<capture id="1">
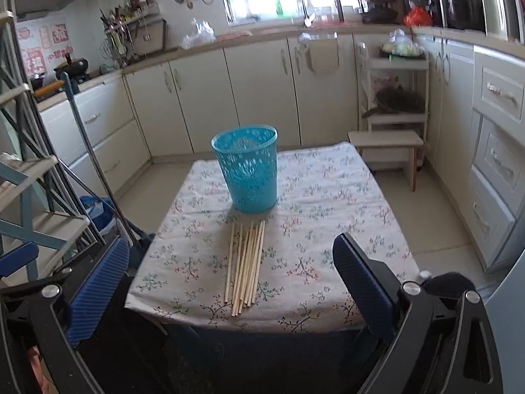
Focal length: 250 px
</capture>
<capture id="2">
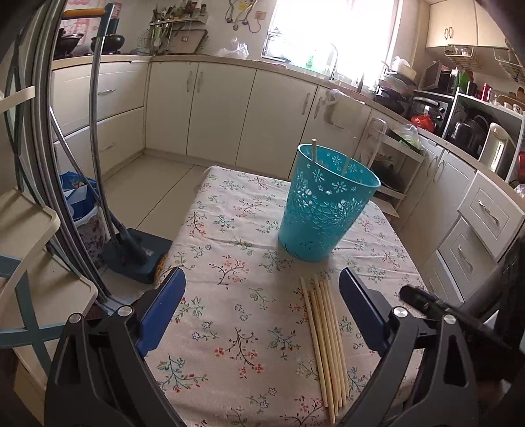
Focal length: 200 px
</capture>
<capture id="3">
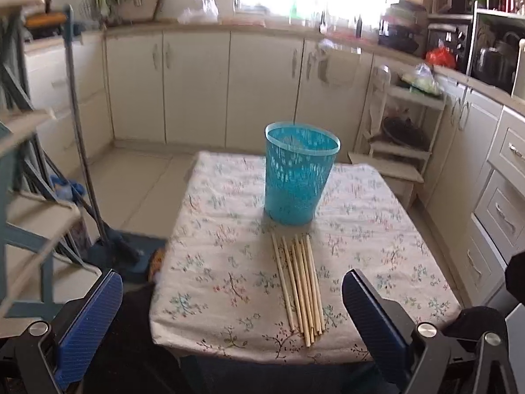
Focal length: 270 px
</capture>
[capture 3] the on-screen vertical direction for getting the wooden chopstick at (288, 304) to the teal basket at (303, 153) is up
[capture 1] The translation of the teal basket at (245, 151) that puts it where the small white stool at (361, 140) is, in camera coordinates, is 591 mm to the right, 100 mm up and 607 mm forward.
